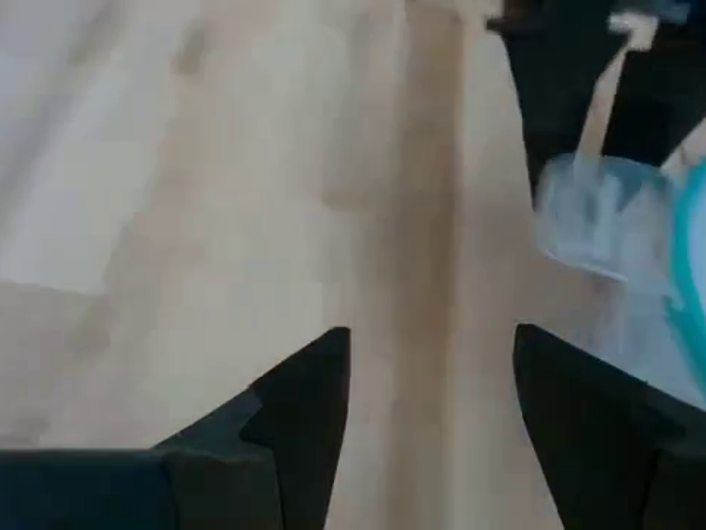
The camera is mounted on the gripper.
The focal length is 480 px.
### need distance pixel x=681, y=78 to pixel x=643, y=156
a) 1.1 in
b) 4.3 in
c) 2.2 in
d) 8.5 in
a)

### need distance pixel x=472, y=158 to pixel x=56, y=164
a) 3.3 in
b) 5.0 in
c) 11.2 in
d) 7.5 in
d)

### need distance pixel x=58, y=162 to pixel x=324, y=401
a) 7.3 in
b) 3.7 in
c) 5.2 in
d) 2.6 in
a)

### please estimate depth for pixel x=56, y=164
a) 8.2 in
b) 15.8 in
a)

